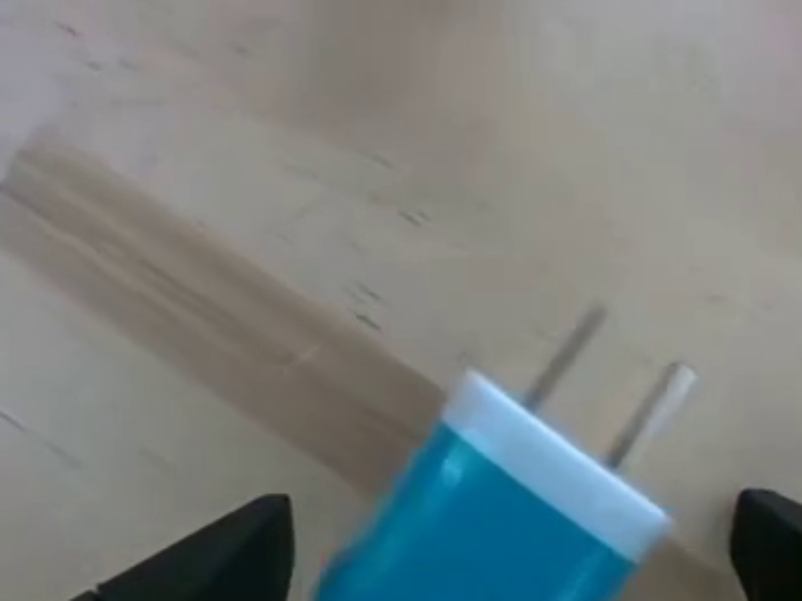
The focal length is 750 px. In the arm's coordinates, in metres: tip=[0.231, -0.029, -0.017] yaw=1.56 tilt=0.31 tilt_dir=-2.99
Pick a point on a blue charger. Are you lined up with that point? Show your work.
Blue charger: pixel (478, 574)
Spot straight below the gripper: (534, 531)
Gap right in the image: about -0.007 m
Gap up in the image: about -0.001 m
Image right, in the arm's axes = (cos(yaw), sin(yaw)) = (cos(1.56), sin(1.56)) = (0.011, 1.000)
Image up, in the arm's axes = (-sin(yaw), cos(yaw)) = (-1.000, 0.011)
Move = gap right * image right + gap up * image up = -0.007 * (0.011, 1.000) + (-0.001) * (-1.000, 0.011) = (0.001, -0.007) m
Goal = tip + move = (0.231, -0.029) + (0.001, -0.007) = (0.232, -0.036) m
Distance to move = sqrt(0.001^2 + (-0.007)^2) = 0.007 m
Lined up (within 0.02 m)? 0.007 < 0.02, so yes
